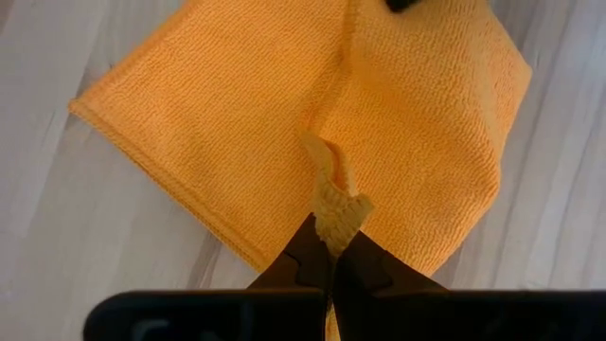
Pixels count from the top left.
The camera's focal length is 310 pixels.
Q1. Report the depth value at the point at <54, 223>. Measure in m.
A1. 0.155

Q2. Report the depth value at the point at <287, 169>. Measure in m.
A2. 0.163

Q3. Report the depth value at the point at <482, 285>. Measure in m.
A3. 0.189

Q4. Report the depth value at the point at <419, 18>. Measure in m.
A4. 0.154

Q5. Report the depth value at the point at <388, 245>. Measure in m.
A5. 0.153

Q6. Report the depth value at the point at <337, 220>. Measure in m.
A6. 0.091

